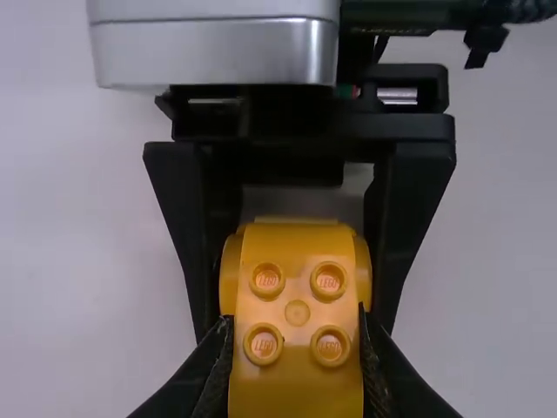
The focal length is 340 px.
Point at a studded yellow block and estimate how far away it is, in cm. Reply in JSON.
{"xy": [298, 334], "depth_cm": 8.9}
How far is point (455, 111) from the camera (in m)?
0.206
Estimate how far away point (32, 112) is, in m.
0.206
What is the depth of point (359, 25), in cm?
7.8
